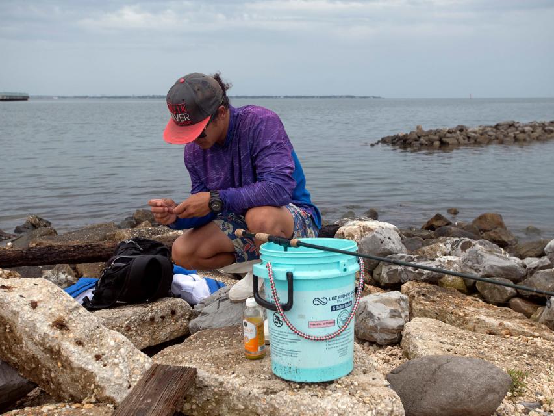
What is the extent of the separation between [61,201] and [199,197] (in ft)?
35.8

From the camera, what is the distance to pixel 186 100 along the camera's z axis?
3582 millimetres

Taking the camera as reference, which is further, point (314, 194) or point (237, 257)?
point (314, 194)

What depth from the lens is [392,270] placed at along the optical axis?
5576 mm

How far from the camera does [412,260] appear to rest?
5.88 m

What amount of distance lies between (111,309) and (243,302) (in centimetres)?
106

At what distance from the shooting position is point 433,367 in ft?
10.9

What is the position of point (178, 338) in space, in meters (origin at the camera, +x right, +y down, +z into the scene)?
(-0.77, 1.03, 4.53)

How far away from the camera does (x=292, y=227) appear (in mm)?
3805

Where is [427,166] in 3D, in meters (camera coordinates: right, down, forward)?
(5.23, -1.44, 19.87)

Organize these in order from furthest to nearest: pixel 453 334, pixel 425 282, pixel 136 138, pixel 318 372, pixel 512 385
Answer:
pixel 136 138 → pixel 425 282 → pixel 453 334 → pixel 512 385 → pixel 318 372

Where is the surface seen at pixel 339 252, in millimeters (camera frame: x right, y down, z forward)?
(289, 206, 2648)

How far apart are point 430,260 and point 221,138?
2997 mm

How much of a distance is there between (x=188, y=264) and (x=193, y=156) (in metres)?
0.80

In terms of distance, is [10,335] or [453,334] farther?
[453,334]

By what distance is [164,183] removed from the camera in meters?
15.7

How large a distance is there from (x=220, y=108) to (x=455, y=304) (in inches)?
104

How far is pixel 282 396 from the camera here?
281 centimetres

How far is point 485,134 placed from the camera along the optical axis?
2979 centimetres

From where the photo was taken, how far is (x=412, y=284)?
5.20m

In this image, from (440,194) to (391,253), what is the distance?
8.43 meters

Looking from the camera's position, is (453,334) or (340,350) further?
(453,334)

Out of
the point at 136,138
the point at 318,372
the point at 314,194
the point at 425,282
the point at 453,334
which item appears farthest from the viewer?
the point at 136,138
